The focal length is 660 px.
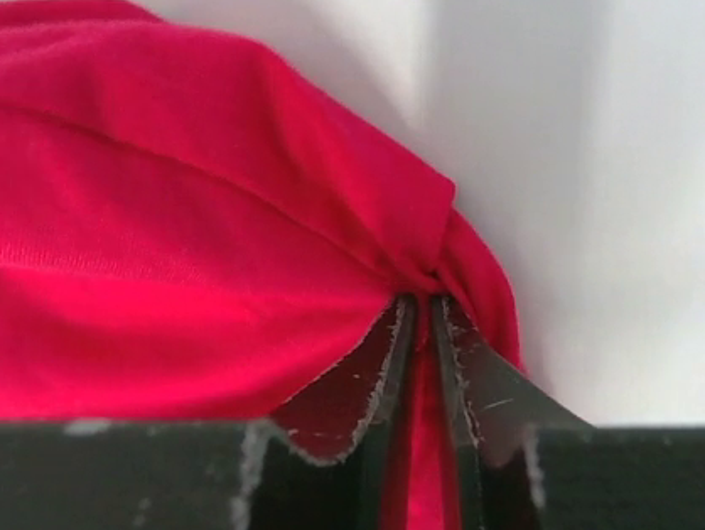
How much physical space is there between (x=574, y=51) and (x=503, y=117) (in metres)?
0.018

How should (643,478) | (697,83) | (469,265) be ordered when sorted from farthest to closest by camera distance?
(469,265)
(697,83)
(643,478)

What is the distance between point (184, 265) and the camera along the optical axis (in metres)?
0.138

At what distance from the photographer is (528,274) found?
0.448ft

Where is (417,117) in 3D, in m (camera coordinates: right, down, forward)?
(0.013, -0.030, 0.131)

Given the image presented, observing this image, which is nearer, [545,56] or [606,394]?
[545,56]

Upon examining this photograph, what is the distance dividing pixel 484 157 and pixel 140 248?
0.072 m

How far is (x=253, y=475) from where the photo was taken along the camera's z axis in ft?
0.136

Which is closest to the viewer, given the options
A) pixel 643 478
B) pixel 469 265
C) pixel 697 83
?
pixel 643 478

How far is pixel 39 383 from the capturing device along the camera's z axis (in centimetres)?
16.0

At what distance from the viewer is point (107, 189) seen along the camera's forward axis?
137 mm

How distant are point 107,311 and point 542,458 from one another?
13.3 cm

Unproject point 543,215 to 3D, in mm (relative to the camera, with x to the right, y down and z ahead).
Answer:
(39, -10, 130)

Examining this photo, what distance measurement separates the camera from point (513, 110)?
12.3 cm

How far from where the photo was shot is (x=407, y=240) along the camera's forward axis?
0.133 m

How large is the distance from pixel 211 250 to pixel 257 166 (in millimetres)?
20

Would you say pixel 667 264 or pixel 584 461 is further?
pixel 667 264

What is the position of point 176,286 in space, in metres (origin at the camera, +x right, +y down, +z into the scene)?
(-0.038, 0.004, 0.149)

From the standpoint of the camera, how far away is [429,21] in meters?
0.121

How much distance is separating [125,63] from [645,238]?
10.8 cm

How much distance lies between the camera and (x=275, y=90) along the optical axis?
0.432ft

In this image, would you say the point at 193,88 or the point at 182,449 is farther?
the point at 193,88
